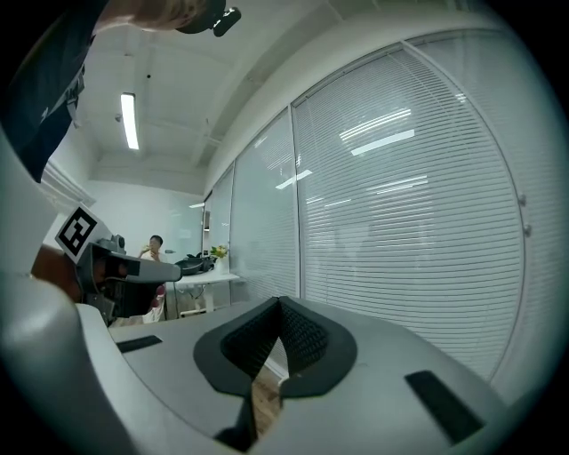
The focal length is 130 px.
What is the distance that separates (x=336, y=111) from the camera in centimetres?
53.3

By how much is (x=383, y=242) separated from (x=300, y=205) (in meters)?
0.418

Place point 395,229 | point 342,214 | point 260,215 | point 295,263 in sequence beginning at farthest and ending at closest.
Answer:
point 260,215 > point 295,263 > point 342,214 > point 395,229

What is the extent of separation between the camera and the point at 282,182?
0.801m

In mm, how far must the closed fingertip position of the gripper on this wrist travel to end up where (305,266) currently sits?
584

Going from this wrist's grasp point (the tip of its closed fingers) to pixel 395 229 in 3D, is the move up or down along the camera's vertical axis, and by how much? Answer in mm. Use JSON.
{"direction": "up", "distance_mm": 49}

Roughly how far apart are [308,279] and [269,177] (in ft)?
2.272

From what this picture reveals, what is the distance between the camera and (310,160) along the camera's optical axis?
0.649 meters

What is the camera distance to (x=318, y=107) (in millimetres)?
602

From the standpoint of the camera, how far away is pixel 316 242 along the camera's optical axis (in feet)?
2.045

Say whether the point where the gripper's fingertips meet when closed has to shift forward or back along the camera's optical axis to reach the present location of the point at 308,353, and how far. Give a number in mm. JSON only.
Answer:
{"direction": "back", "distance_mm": 44}

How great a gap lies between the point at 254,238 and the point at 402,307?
928mm

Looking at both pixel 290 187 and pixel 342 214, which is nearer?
pixel 342 214

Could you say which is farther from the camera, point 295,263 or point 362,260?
point 295,263

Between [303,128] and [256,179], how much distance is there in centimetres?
50.5

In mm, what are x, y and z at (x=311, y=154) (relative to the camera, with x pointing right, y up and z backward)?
(135, 389, -646)

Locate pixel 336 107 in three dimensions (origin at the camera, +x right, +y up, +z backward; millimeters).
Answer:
(260, 621, -531)

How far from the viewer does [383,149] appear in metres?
0.399

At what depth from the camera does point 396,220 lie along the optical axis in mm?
382

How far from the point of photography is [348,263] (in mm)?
506

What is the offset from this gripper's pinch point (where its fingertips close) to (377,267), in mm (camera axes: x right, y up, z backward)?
(338, -90, -316)

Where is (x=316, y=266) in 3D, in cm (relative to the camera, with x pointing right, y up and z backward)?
(14.7, -17.9, -61.6)

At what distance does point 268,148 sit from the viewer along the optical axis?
0.919 m

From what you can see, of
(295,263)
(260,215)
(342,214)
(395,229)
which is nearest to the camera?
(395,229)

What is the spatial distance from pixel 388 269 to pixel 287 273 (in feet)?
1.676

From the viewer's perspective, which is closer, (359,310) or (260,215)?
(359,310)

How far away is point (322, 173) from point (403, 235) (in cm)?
43.0
